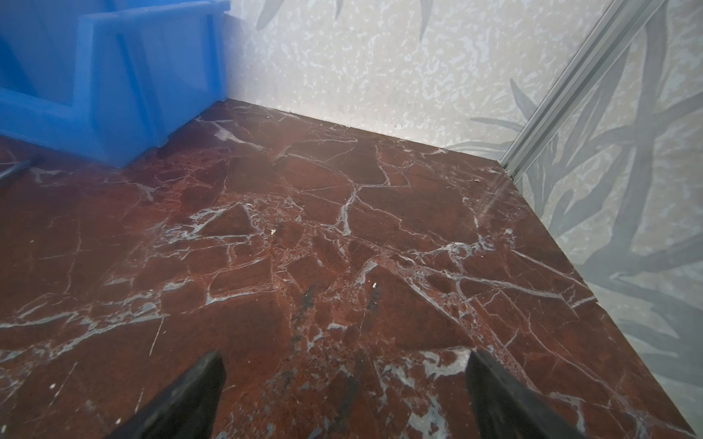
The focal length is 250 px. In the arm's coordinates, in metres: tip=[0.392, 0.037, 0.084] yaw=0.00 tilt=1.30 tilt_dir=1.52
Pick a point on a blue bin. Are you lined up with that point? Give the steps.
Blue bin: pixel (113, 69)
Spot straight below the gripper: (315, 413)
Gap right in the picture ≈ -0.185 m
Gap up in the picture ≈ 0.183 m
Picture right, in the arm's axes = (cos(yaw), sin(yaw)) = (cos(0.00), sin(0.00)) = (1.000, 0.000)
Picture up, in the arm's axes = (-sin(yaw), cos(yaw)) = (0.000, 1.000)
Move = gap right · picture right + gap up · picture up = -0.185 · (1.000, 0.000) + 0.183 · (0.000, 1.000) = (-0.185, 0.183) m
New position = tip + move = (0.392, 0.037) + (-0.185, 0.183) = (0.207, 0.220) m
Length of the move = √((-0.185)² + 0.183²) = 0.260 m
Lined up (within 0.02 m)? 0.260 ≥ 0.02, so no
